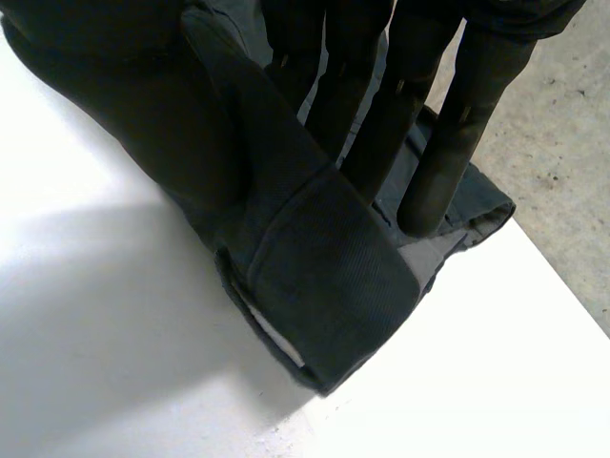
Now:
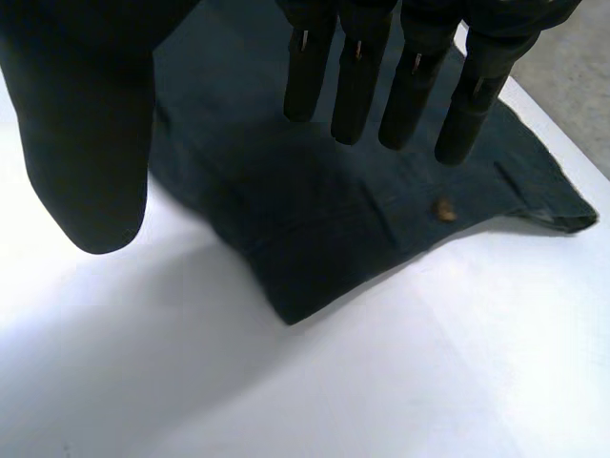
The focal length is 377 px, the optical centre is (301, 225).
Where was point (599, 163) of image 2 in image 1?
[522, 222]
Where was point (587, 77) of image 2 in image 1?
[511, 135]
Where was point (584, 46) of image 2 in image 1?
[509, 104]
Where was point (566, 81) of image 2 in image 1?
[492, 136]
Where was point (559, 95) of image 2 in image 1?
[485, 150]
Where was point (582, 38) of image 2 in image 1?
[507, 96]
